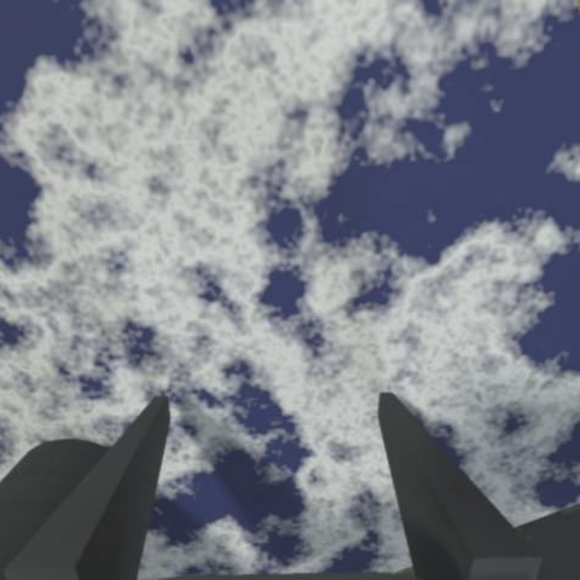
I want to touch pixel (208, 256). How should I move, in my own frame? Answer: left: 0.7 inches, up: 1.9 inches, forward: 0.2 inches
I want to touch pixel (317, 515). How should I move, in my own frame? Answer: right: 0.6 inches, down: 2.2 inches, forward: 0.2 inches
